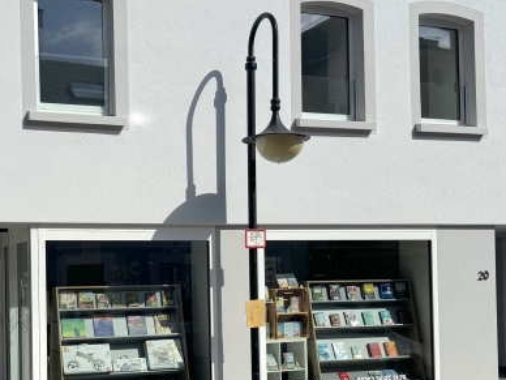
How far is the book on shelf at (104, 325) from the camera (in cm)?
1053.9
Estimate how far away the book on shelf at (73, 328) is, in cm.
1030.5
